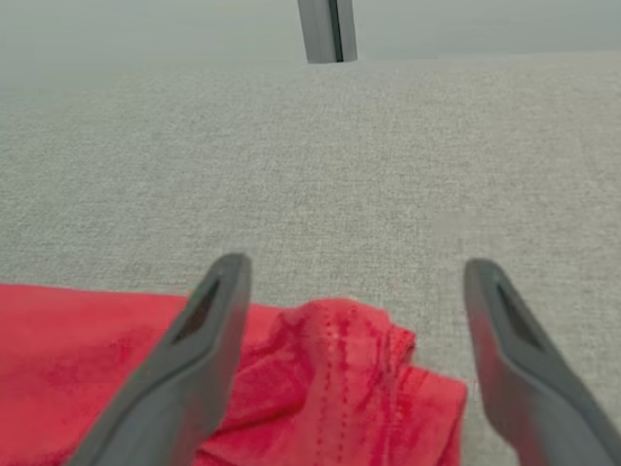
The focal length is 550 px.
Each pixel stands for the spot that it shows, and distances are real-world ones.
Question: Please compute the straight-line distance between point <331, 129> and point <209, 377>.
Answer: about 23.5 cm

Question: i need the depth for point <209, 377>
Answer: about 8.4 cm

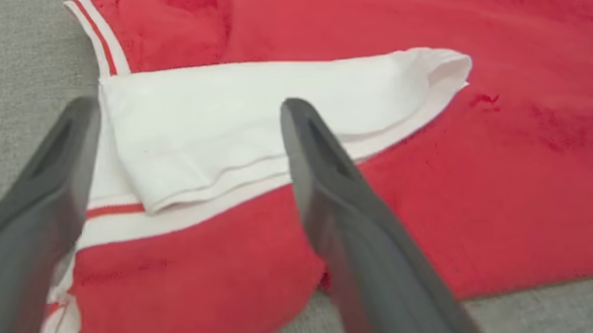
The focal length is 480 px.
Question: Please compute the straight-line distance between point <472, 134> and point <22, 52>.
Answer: about 20.5 cm

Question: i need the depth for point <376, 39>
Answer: about 23.9 cm

